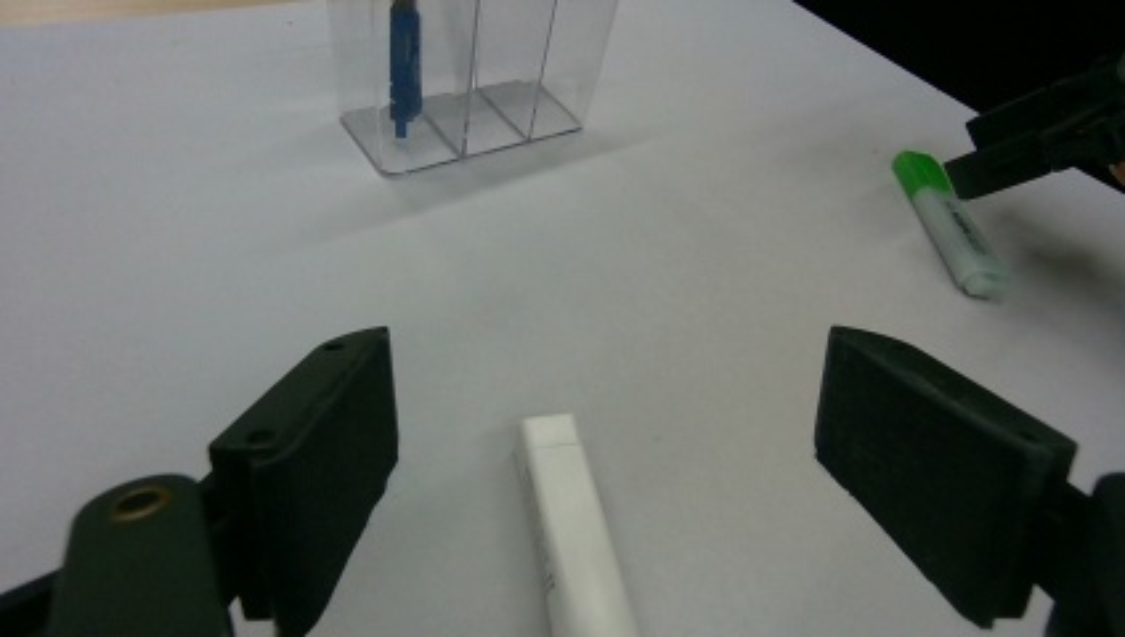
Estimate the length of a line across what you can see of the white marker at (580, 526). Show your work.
Real size ≈ 2.1 cm
Endpoints: (540, 538), (606, 520)
Size in the image = sqrt((606 - 540)^2 + (538 - 520)^2) = 68 px
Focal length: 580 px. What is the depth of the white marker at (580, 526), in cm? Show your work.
Depth = focal length * real size / size in the image = 580 * 2.1 / 68 = 17.9 cm
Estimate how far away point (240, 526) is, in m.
0.07
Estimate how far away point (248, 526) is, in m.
0.07
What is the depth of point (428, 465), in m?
0.19
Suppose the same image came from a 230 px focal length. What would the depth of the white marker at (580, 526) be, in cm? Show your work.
Depth = focal length * real size / size in the image = 230 * 2.1 / 68 = 7.1 cm
